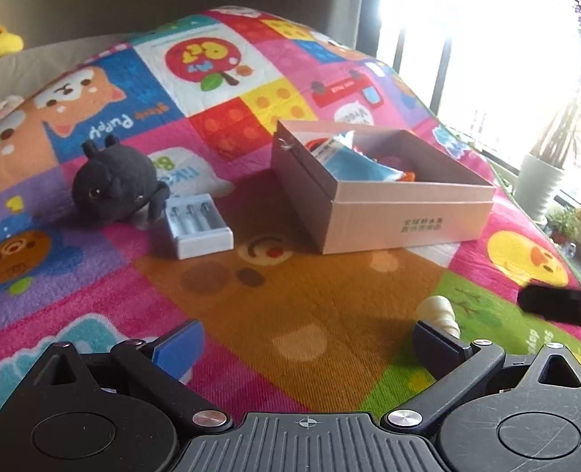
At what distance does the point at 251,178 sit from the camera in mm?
404

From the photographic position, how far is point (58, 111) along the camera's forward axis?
345 mm

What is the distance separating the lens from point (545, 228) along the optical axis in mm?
1566

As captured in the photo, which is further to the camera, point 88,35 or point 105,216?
point 88,35

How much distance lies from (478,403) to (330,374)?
5.40 inches

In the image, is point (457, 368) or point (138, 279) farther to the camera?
point (138, 279)

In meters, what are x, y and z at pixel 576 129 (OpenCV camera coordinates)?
(1.568, -0.606, 1.242)

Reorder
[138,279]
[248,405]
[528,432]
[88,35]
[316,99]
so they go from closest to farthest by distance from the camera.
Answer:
[528,432] → [248,405] → [138,279] → [316,99] → [88,35]

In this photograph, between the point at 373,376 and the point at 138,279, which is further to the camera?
the point at 138,279

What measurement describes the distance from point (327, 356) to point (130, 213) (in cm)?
21.9

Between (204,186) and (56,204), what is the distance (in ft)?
0.586

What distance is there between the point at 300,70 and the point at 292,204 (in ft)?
1.079

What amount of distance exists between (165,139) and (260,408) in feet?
1.204

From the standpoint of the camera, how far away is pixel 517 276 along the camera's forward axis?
29.0 cm

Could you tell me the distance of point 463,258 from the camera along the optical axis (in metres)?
0.306

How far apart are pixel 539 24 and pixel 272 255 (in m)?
2.859

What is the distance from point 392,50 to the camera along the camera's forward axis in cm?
305.8

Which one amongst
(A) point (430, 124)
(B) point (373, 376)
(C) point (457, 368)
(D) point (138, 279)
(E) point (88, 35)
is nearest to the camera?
(C) point (457, 368)

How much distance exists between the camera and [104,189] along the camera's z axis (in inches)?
10.00

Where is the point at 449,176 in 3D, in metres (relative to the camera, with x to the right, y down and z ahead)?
(0.198, -0.076, 0.376)

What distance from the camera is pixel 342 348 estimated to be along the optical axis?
0.666 ft

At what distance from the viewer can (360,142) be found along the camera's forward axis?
1.479ft

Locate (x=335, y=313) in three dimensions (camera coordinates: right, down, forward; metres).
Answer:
(0.032, 0.055, 0.229)
